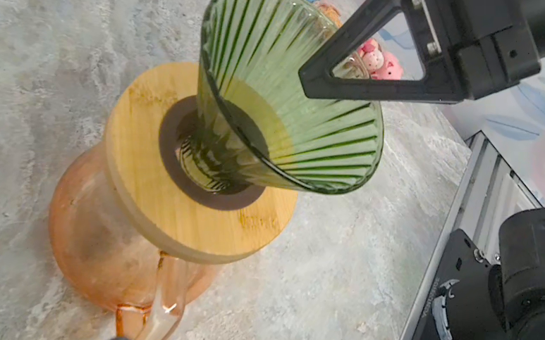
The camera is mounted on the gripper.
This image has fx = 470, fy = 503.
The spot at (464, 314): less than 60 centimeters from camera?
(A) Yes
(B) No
(A)
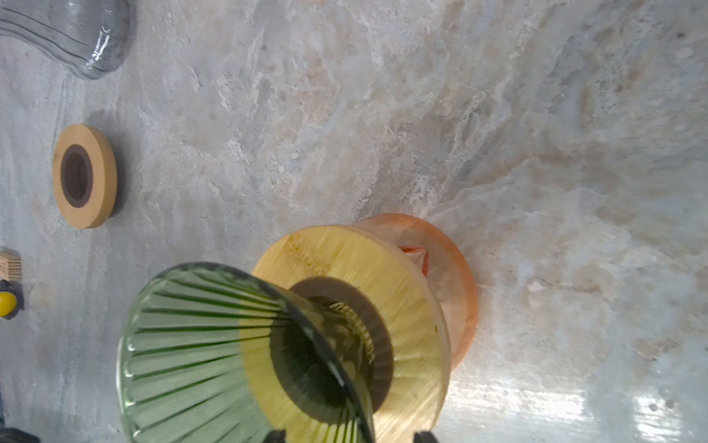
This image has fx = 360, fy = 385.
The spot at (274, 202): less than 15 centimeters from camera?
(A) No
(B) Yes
(A)
